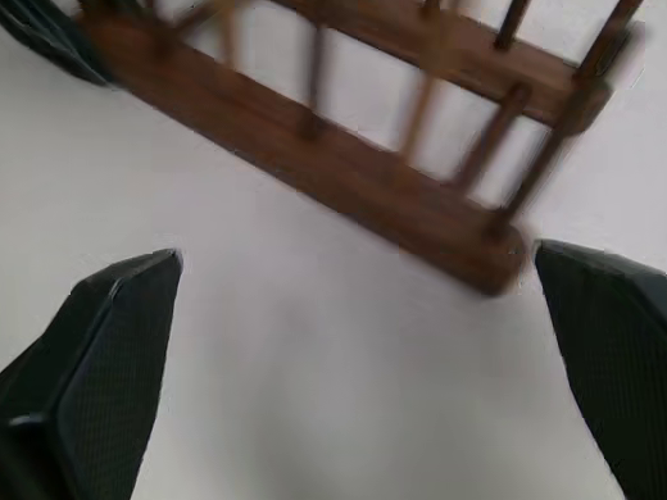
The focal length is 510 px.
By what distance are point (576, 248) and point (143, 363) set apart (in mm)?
79

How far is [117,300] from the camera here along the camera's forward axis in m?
0.071

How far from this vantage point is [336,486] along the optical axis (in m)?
0.141

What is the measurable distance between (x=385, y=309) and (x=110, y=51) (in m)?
0.157

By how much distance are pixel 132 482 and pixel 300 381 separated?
83 mm

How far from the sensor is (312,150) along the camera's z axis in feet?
0.629

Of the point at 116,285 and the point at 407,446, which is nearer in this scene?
the point at 116,285

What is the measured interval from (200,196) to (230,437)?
9.1 cm

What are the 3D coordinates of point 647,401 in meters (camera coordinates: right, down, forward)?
(0.042, 0.021, 0.071)

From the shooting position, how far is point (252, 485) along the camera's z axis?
138mm

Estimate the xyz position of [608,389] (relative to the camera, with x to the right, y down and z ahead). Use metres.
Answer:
(0.042, 0.021, 0.080)

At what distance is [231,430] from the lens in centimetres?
14.4

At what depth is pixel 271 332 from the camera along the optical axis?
161 mm

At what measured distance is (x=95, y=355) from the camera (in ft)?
0.209

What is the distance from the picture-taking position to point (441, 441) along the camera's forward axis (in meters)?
0.146

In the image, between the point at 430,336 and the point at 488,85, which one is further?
the point at 488,85

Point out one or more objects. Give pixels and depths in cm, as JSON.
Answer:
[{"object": "dish rack", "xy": [343, 131], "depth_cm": 20.2}]

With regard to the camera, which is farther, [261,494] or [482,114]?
[482,114]
